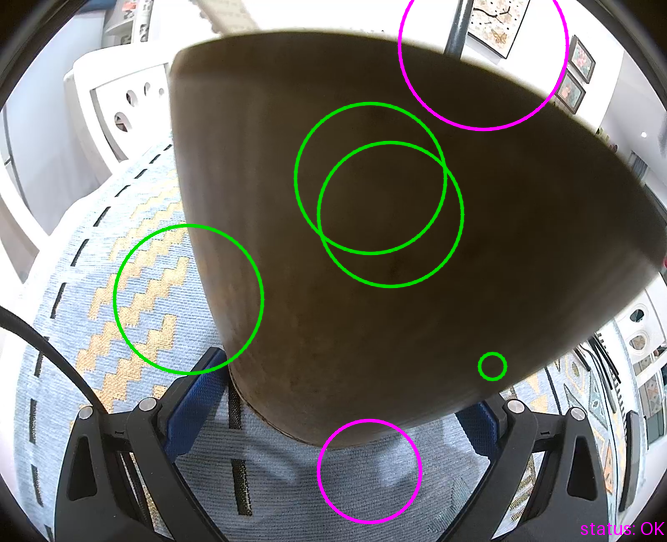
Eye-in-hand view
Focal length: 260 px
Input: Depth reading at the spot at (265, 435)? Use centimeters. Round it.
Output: 10
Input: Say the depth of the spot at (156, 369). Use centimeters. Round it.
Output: 10
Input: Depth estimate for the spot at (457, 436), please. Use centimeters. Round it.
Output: 11
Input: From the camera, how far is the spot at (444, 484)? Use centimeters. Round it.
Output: 9
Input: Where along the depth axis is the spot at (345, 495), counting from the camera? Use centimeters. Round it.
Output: 8
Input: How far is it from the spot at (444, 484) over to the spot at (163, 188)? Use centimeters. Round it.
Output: 29
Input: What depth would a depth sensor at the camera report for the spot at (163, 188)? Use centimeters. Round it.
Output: 18
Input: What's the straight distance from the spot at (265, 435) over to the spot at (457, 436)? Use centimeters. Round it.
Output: 10
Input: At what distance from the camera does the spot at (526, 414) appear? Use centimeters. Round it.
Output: 6
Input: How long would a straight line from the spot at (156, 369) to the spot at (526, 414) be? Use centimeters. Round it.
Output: 16
